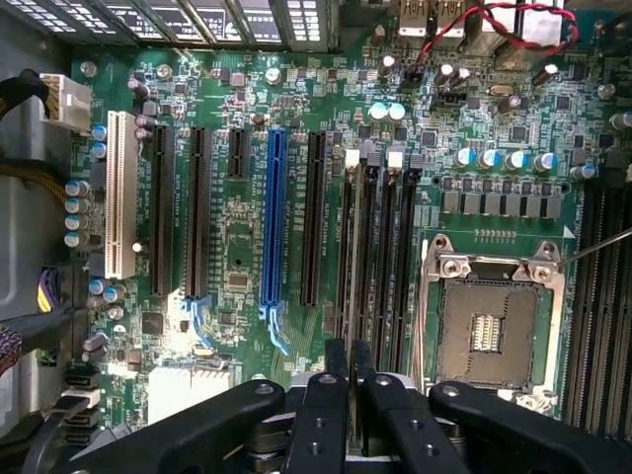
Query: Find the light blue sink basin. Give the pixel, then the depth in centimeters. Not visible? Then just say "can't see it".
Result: can't see it
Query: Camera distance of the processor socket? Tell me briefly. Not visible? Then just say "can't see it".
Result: About 20.5 cm from the camera.
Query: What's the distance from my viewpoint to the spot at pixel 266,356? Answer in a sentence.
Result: It's about 21.2 cm away.
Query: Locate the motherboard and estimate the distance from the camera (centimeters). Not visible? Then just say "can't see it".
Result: 237,237, 20.8 cm
